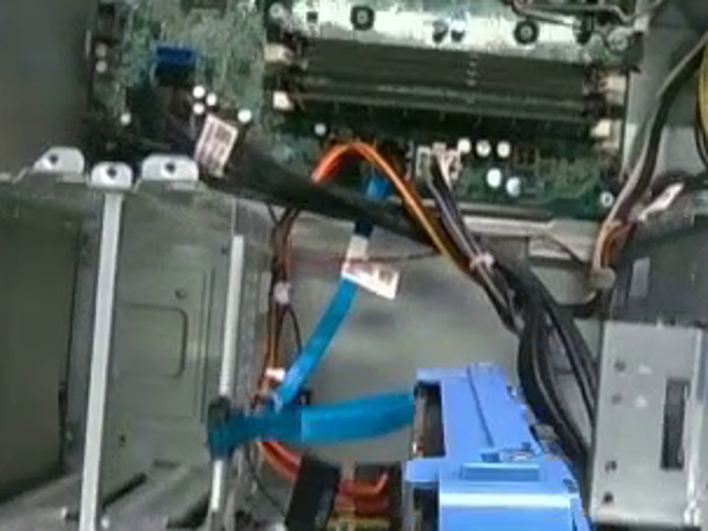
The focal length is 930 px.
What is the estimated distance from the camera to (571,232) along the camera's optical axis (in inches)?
16.71

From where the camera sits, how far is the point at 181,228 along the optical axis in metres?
0.44

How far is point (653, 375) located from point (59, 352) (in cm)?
27.1

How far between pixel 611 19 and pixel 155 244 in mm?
234

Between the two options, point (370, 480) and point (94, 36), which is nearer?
point (370, 480)

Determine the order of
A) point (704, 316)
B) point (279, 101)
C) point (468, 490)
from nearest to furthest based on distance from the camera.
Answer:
point (468, 490) → point (704, 316) → point (279, 101)

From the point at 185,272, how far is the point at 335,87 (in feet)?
0.37

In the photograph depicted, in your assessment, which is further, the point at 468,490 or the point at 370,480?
the point at 370,480

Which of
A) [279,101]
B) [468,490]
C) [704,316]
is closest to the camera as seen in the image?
[468,490]

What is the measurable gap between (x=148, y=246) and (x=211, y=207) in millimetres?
135

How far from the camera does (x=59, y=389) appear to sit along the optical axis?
0.43 metres

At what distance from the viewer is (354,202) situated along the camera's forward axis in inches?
14.58

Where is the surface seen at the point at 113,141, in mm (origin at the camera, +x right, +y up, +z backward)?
(-105, 54, -420)

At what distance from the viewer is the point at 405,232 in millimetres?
377

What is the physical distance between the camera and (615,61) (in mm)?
421

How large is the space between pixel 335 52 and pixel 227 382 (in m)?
0.19

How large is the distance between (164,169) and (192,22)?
167 mm

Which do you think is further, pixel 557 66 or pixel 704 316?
pixel 557 66

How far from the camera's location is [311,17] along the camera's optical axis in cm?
43.0

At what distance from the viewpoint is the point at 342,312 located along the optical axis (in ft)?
1.23

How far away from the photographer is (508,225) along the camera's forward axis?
0.42 m

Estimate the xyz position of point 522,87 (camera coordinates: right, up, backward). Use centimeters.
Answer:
(7.6, 7.9, -41.6)

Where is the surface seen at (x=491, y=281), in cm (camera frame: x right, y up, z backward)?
(5.4, -0.7, -36.2)
